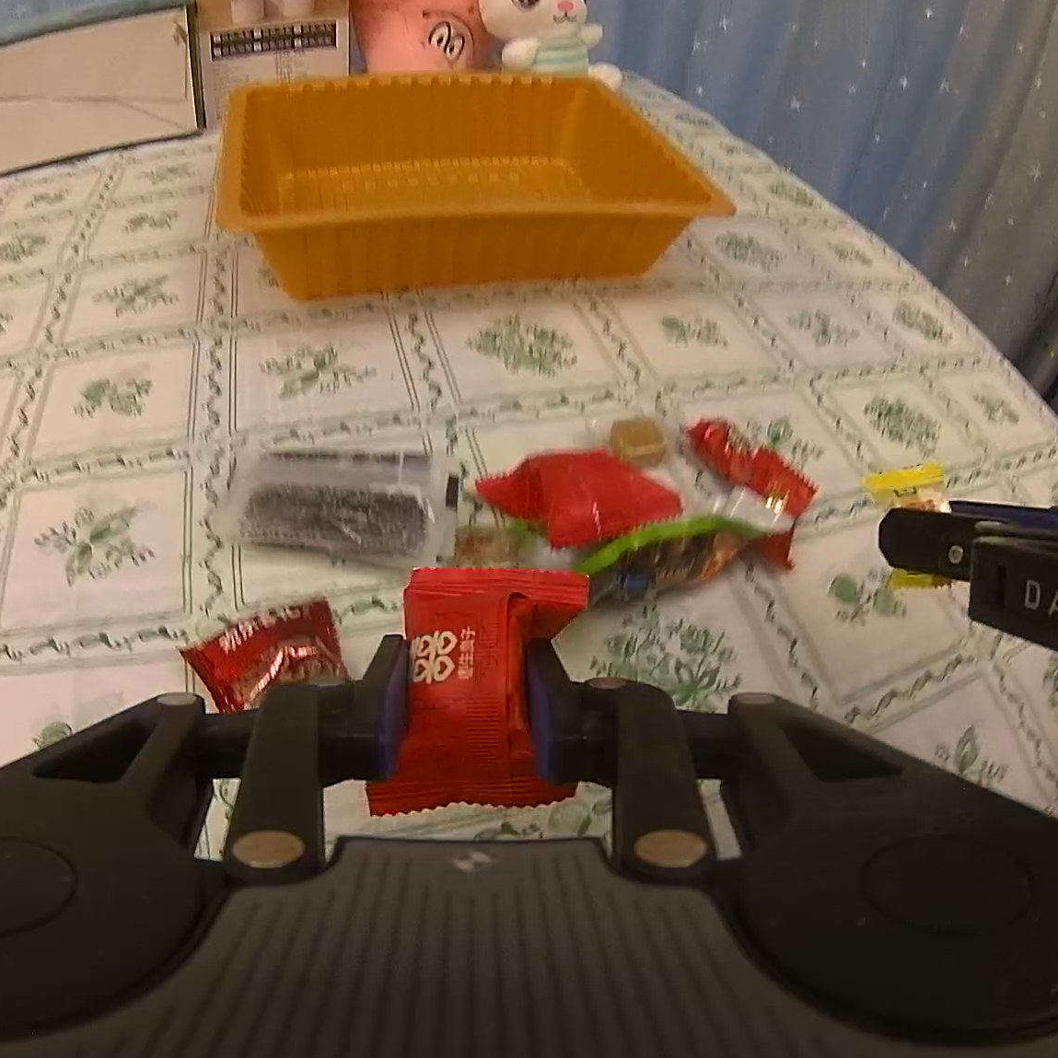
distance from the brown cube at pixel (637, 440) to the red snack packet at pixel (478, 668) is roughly 17 cm
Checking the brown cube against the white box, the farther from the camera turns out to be the white box.
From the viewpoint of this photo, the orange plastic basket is 30 cm away.
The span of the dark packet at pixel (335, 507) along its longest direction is 8 cm.
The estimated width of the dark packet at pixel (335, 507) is 4 cm.
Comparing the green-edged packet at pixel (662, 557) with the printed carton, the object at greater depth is the printed carton.
